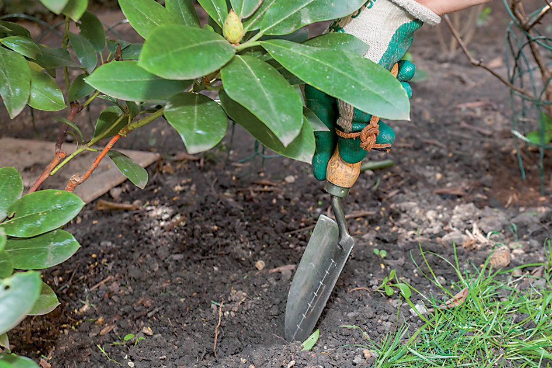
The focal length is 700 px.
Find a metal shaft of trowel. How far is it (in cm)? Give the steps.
Position in the image: (340, 219)
Edge pixels: (334, 195), (342, 247)
Apparent size = √((342 − 334)² + (247 − 195)²) = 53 px
Actual size ≈ 6.2 cm
Distance from the camera = focal length × actual size / apparent size = 700 × 6.2 / 53 = 81.9 cm
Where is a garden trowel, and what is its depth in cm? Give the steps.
Position in the image: (321, 254)
Edge pixels: (297, 339), (349, 163)
Apparent size = √((349 − 297)² + (339 − 163)²) = 184 px
Actual size ≈ 22.1 cm
Distance from the camera = focal length × actual size / apparent size = 700 × 22.1 / 184 = 84.1 cm
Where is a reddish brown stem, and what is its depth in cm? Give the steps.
Position in the image: (93, 166)
Edge pixels: (67, 191), (120, 135)
Apparent size = √((120 − 67)² + (191 − 135)²) = 77 px
Actual size ≈ 8.0 cm
Distance from the camera = focal length × actual size / apparent size = 700 × 8.0 / 77 = 72.7 cm
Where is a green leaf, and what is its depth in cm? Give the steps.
Position in the image: (344, 77)
Edge pixels: (261, 42), (409, 106)
Apparent size = √((409 − 261)² + (106 − 42)²) = 161 px
Actual size ≈ 14.4 cm
Distance from the camera = focal length × actual size / apparent size = 700 × 14.4 / 161 = 62.6 cm
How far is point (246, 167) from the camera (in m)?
1.232
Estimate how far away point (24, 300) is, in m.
0.532
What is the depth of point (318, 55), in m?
0.631
